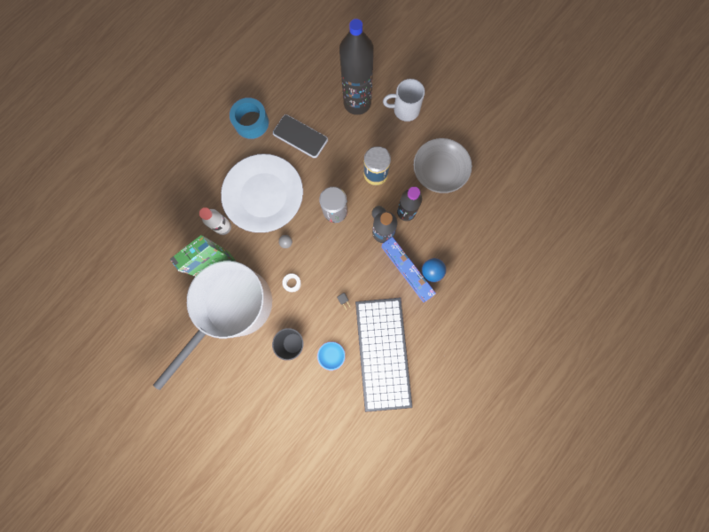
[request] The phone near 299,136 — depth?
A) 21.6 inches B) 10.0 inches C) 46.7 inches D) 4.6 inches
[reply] C)
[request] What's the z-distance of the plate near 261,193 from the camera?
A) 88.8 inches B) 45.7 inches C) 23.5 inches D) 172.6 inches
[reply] B)
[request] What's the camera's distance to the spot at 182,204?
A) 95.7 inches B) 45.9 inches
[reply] B)
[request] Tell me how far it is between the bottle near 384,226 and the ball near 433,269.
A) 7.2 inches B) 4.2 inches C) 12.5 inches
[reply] A)
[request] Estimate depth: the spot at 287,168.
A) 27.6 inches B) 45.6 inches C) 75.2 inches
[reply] B)
